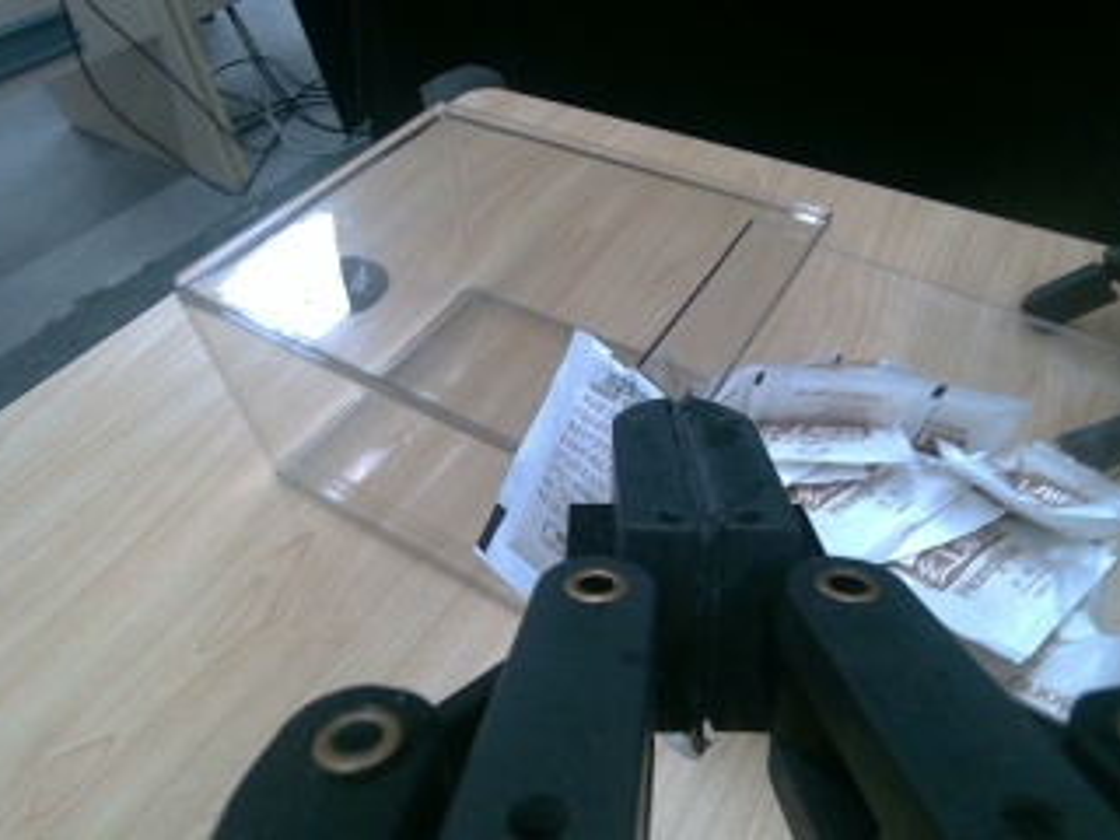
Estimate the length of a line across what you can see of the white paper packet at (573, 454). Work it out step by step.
Physical size ≈ 4.5 cm
Endpoints: (511, 583), (618, 362)
Size in the image = √((618 - 511)² + (583 - 362)²) = 246 px
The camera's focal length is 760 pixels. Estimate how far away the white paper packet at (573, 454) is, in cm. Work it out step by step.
Depth = focal length · physical size / size in the image = 760 · 4.5 / 246 = 13.9 cm
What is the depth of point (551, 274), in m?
0.390
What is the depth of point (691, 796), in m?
0.253
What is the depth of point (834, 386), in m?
0.286
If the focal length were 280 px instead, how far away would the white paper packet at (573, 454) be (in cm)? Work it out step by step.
Depth = focal length · physical size / size in the image = 280 · 4.5 / 246 = 5.1 cm
